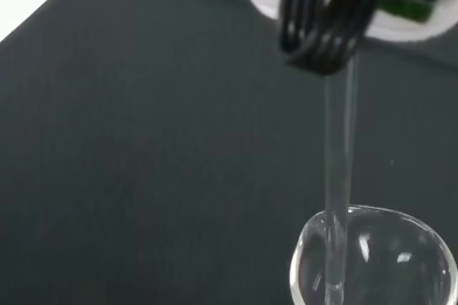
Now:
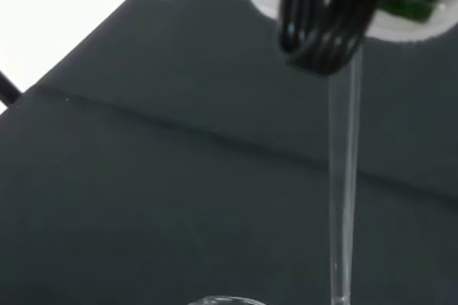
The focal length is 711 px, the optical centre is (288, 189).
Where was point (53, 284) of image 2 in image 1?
[131, 183]
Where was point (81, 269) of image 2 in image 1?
[163, 168]
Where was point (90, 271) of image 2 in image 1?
[173, 171]
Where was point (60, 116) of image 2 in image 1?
out of view
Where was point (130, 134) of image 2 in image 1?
[215, 19]
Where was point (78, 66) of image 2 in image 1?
out of view
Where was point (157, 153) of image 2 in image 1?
[246, 42]
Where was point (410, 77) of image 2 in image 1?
out of view
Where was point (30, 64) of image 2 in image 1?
out of view
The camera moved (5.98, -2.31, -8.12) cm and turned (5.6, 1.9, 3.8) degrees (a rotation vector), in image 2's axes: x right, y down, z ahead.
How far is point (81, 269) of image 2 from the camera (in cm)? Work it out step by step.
Same point in image 1: (163, 168)
Lens distortion: small
Corrected for the turn = (163, 168) rotated by (-5.6, -1.9, -3.8) degrees = (139, 247)
Disparity in x = 139 - 81 = 58 px
Pixels from centre = 139 - 288 = -149 px
Depth = (focal length * move right - pixels from centre * move ahead) / disparity = (711 * 5.98 - (-149) * (-8.12)) / 58 = (4251.78 - 1209.88) / 58 = 3041.9 / 58 = 52.4 cm
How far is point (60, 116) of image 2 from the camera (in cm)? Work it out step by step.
Same point in image 1: out of view, so can't triangulate
Depth ~ 65.7 cm
